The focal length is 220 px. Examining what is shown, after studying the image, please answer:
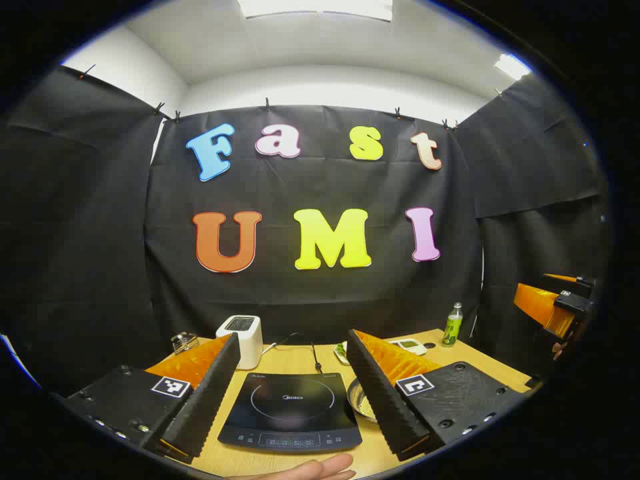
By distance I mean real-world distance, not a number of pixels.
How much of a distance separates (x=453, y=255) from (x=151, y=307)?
1.451 metres

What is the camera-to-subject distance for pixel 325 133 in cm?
98.6

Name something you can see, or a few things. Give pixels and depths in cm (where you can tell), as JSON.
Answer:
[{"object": "green bottle", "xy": [453, 325], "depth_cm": 58.8}, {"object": "black induction cooktop", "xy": [290, 409]}, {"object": "wire rack", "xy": [180, 342]}, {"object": "wooden table", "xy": [299, 363], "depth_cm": 59.6}, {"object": "white toaster", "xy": [241, 337]}]

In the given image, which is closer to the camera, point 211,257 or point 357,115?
point 211,257

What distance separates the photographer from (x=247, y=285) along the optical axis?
0.821m

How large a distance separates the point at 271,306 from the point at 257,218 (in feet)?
1.399

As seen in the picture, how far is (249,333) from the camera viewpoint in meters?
0.554

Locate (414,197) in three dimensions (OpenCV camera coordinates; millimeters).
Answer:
(474, -237, 973)

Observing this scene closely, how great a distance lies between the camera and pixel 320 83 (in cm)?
138.2

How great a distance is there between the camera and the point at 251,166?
3.002ft

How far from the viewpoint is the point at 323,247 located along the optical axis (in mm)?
907

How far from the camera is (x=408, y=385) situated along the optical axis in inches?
2.54

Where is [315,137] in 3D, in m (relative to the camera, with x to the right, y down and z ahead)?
(-0.012, -0.598, 0.976)

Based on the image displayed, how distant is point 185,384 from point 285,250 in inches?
32.43

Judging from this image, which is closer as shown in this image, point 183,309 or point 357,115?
point 183,309

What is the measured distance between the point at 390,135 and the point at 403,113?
424mm

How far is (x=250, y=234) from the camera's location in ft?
2.829
